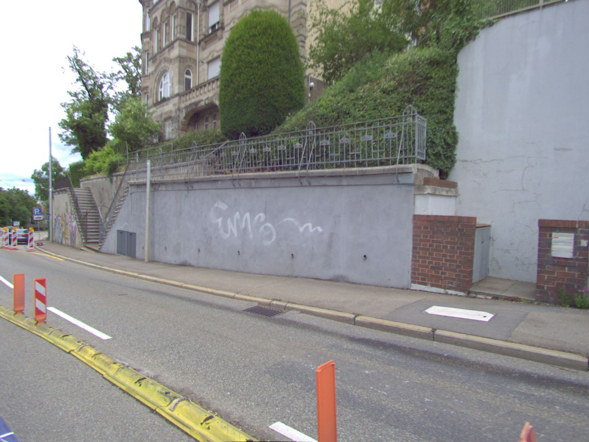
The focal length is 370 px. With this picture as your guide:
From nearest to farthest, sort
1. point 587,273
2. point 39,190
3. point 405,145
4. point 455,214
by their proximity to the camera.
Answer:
point 587,273 → point 455,214 → point 405,145 → point 39,190

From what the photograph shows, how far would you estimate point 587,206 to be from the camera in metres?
7.10

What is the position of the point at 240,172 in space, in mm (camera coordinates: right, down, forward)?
(-1792, -1538, 12027)

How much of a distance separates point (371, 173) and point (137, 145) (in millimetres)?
20265

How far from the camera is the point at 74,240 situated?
23.0 metres

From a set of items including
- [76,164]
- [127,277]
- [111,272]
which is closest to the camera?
[127,277]

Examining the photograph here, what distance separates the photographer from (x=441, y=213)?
25.2ft

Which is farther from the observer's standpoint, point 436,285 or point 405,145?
point 405,145

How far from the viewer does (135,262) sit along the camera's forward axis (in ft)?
47.0

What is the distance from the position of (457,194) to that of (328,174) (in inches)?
111

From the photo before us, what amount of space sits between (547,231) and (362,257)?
10.8 feet

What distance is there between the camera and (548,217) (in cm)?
742

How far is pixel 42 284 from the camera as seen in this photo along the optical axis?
30.9 ft

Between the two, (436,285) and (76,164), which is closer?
(436,285)

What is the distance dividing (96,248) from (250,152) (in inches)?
555

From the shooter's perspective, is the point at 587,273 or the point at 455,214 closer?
the point at 587,273

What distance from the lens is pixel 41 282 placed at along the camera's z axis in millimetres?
9856

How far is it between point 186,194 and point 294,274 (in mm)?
5160

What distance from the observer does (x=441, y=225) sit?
23.2 ft

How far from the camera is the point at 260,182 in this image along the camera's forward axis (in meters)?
9.79

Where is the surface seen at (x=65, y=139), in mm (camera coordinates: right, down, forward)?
(-25819, -8997, 39678)

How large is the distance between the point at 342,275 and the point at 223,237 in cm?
409

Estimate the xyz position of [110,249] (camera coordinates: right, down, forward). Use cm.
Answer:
(-906, 139, 1751)
